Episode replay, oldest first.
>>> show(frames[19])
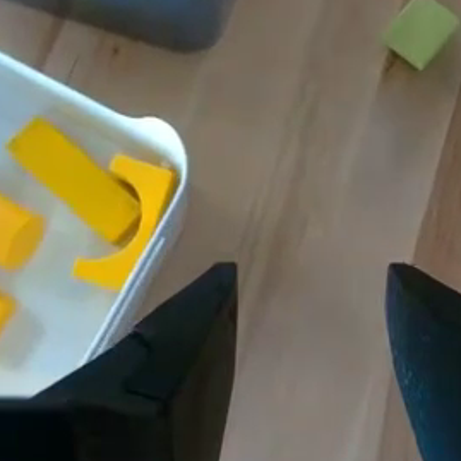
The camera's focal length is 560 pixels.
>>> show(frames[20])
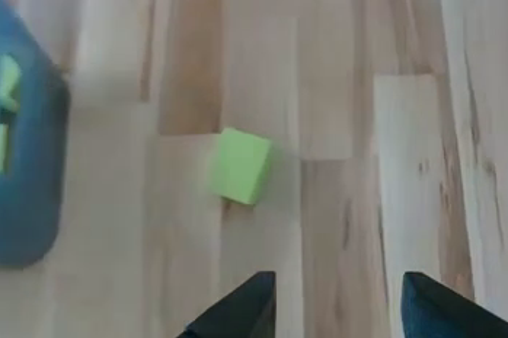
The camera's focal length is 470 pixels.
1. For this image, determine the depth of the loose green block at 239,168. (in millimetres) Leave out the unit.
249
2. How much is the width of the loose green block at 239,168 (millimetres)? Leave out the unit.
33
